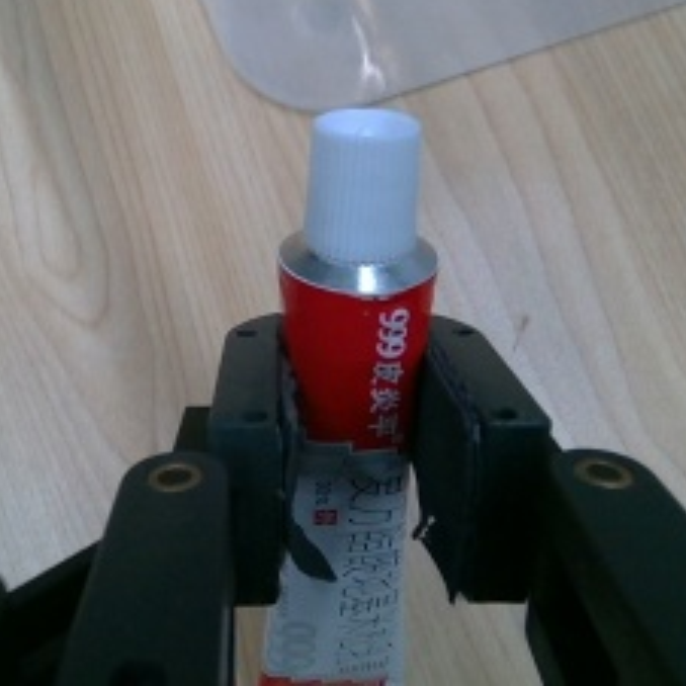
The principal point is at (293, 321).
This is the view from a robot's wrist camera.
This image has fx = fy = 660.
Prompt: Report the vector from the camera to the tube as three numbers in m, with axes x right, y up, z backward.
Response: [0.009, 0.008, -0.086]

